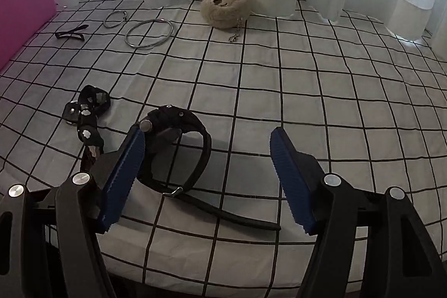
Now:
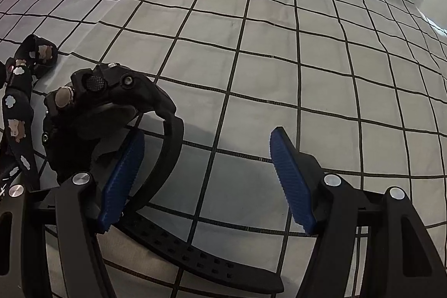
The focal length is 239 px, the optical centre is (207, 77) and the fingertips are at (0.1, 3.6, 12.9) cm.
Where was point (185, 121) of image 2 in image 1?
[211, 136]
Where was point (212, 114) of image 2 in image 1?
[226, 131]
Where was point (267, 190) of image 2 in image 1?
[266, 173]
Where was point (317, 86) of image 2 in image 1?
[295, 105]
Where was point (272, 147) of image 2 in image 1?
[271, 145]
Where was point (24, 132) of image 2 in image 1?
[99, 153]
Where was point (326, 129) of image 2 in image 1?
[302, 133]
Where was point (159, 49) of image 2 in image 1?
[186, 91]
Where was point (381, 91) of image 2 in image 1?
[345, 103]
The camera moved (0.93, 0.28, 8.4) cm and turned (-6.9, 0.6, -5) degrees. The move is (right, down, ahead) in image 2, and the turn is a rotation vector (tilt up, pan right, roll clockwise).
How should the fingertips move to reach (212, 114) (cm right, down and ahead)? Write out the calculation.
Same point in image 1: (226, 131)
Lens distortion: small
Without the rotation = (226, 131) rotated by (6.9, -0.6, 5) degrees = (220, 103)
Parallax in y = 103 - 114 = -11 px
Pixels from centre = 103 - 77 = 26 px
Depth = (focal length * move down - pixels from centre * move ahead) / parallax = (239 * 0.28 - 26 * 8.4) / (-11) = (66.92 - 218.4) / (-11) = -151.48 / (-11) = 13.8 cm
Right of the camera = (x - centre x) * depth / focal length = (212 - 207) * 13.8 / 239 = 0.3 cm
Down from the camera = (y - centre y) * depth / focal length = (114 - 77) * 13.8 / 239 = 2.1 cm
From the fingertips = (right, down, depth) - fingertips = (0.3, 2.1, 13.8) - (0.1, 3.6, 12.9) = (0.2, -1.5, 0.9) cm
Between the fingers? maybe
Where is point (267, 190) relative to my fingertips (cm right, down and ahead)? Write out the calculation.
Same point in image 1: (266, 173)
Lens distortion: noticeable, but triangulation still works here
Without the rotation = (266, 173) rotated by (6.9, -0.6, 5) degrees = (254, 145)
Parallax in y = 145 - 190 = -45 px
Pixels from centre = 145 - 77 = 68 px
Depth = (focal length * move down - pixels from centre * move ahead) / parallax = (239 * 0.28 - 68 * 8.4) / (-45) = (66.92 - 571.2) / (-45) = -504.28 / (-45) = 11.2 cm
Right of the camera ≈ 3.1 cm
Down from the camera ≈ 5.9 cm
From the fingertips = (right, down, depth) - fingertips = (3.1, 5.9, 11.2) - (0.1, 3.6, 12.9) = (3.0, 2.3, -1.7) cm
Between the fingers? maybe
